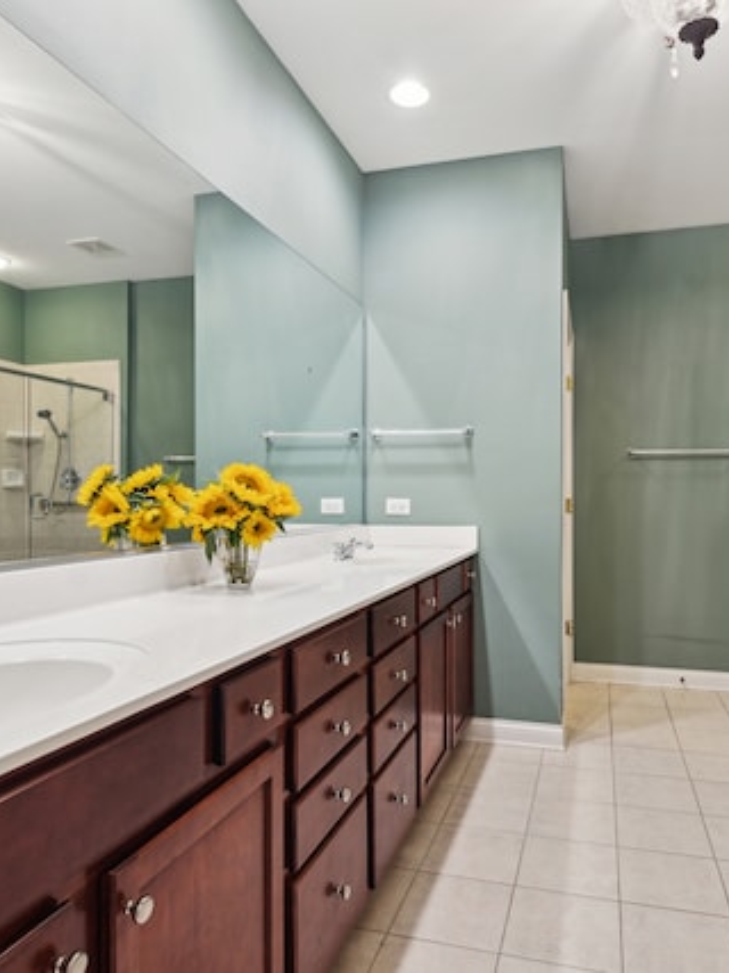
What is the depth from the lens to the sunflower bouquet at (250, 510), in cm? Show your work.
Edge pixels: (205, 553), (287, 483)
True span across the line of sight: about 27.3 cm
Span in the image = sqrt((287 - 205)^2 + (553 - 483)^2) = 108 px
Focal length: about 640 px
Depth = focal length * true span / span in the image = 640 * 27.3 / 108 = 161.8 cm
